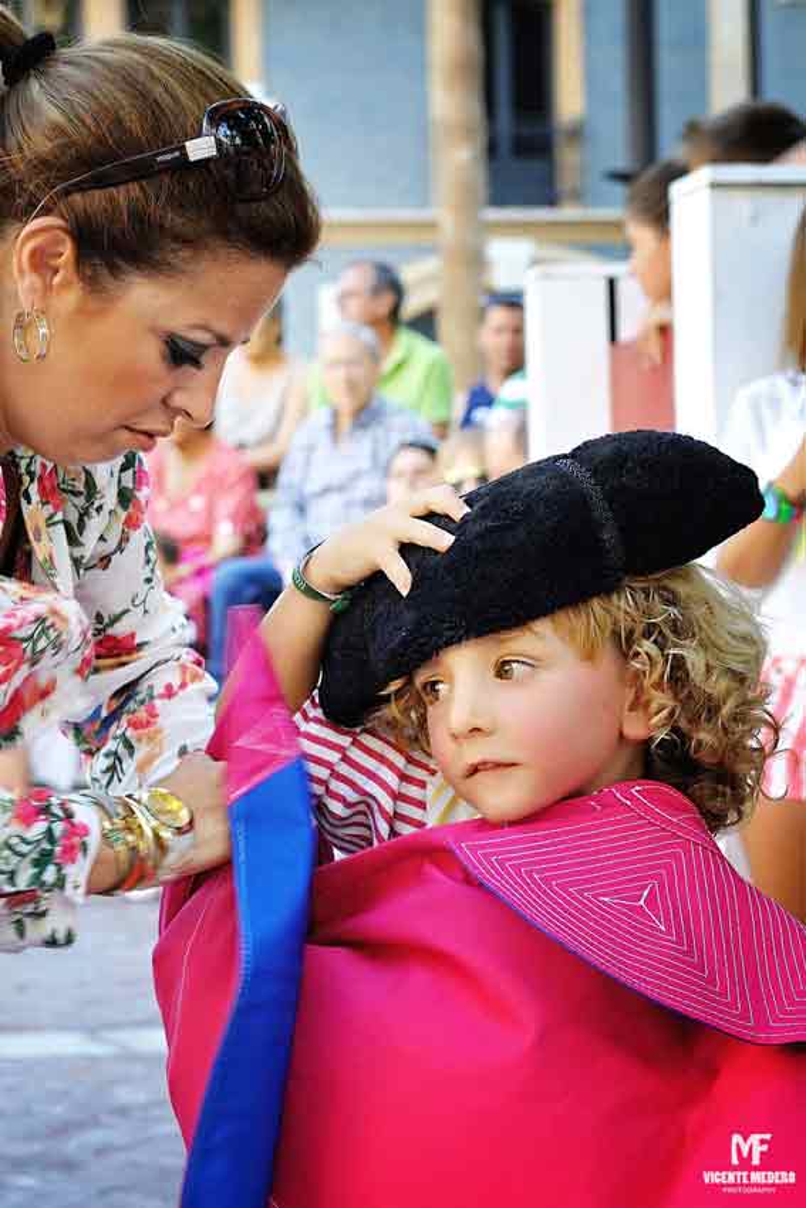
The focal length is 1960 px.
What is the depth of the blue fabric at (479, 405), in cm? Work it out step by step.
Opposite edges: (486, 384), (461, 428)
Real size ≈ 17.8 cm
Apparent size = √((486 - 461)² + (428 - 384)²) = 51 px
Distance from the camera = focal length · real size / apparent size = 1960 · 17.8 / 51 = 684.1 cm
